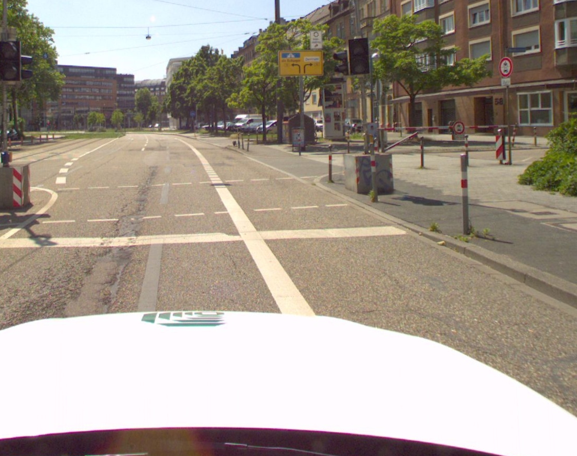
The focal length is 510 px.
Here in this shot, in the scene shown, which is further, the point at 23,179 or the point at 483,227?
the point at 23,179

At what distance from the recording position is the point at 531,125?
37225mm

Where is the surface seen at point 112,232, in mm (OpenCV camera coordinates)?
(-2539, 108, 7090)

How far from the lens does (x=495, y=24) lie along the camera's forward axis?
38125mm

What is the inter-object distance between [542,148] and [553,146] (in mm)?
202

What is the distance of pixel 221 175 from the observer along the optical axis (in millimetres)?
14252

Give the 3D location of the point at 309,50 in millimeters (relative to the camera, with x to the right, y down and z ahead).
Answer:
(990, -8609, 24842)

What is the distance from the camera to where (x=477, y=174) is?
13819 millimetres

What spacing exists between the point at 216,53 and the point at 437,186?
189ft

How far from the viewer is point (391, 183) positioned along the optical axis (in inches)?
490

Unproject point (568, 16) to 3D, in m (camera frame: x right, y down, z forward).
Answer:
(16.21, -12.55, 32.65)

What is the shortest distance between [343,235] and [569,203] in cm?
416

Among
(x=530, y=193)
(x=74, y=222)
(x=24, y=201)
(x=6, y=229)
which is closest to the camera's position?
(x=6, y=229)

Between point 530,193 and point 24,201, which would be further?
point 530,193

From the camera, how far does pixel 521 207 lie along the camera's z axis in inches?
359

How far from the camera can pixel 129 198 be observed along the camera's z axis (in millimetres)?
10149

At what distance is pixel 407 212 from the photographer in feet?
29.2

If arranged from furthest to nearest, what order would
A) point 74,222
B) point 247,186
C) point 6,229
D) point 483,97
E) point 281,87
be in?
point 483,97, point 281,87, point 247,186, point 74,222, point 6,229

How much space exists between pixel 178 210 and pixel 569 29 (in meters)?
32.1

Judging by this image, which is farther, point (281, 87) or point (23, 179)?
point (281, 87)

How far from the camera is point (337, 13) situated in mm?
64736

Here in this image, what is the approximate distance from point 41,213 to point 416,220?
20.0 ft

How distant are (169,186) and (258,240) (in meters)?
5.98
